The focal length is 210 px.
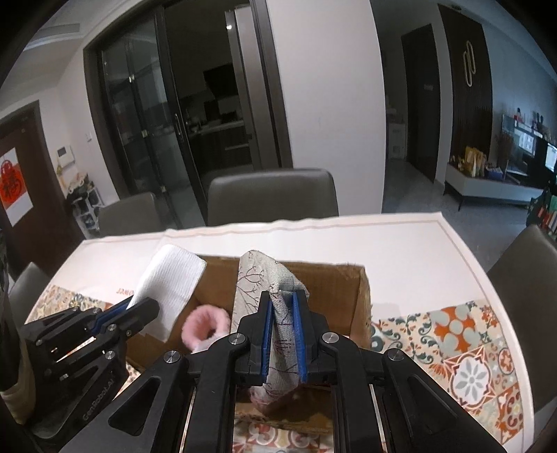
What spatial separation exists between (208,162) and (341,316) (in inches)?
137.38

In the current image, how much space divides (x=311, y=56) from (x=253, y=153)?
0.83 m

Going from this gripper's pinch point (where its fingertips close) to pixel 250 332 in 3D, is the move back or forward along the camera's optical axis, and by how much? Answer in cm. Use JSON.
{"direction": "back", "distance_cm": 4.2}

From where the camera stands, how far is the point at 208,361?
6.4 cm

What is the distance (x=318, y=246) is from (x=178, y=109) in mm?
1381

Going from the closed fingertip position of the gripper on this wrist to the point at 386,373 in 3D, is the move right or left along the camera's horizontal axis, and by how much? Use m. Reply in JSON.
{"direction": "right", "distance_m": 0.036}

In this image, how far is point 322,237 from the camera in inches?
18.68

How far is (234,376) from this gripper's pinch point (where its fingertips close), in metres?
0.07

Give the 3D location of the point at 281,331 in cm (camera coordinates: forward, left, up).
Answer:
(11.0, 0.0, -5.0)

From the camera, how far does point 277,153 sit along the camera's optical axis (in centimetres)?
131.3

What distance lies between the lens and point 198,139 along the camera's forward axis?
2.98m

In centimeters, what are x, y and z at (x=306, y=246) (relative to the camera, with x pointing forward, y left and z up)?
(45.8, -5.3, -1.4)

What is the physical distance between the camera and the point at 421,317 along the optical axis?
0.895 ft

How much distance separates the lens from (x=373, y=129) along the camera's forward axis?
105.4cm

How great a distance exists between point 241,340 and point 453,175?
8.063 feet

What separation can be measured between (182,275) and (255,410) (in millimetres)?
192

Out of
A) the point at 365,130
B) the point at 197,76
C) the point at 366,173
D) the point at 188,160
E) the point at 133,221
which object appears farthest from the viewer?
the point at 197,76

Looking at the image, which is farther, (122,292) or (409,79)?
(409,79)

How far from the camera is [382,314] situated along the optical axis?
0.30m

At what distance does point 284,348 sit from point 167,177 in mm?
1827

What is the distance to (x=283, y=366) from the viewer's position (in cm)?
10.4

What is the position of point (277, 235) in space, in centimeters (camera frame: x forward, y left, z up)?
(50.8, 1.0, 1.1)

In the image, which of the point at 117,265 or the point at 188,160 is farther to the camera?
the point at 188,160

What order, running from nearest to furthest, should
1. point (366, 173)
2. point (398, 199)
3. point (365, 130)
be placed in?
1. point (365, 130)
2. point (366, 173)
3. point (398, 199)

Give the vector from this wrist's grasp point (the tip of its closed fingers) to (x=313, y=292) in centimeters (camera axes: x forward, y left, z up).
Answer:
(9.2, -3.3, -1.9)

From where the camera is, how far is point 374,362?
0.219 feet

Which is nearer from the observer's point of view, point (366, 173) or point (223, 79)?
point (366, 173)
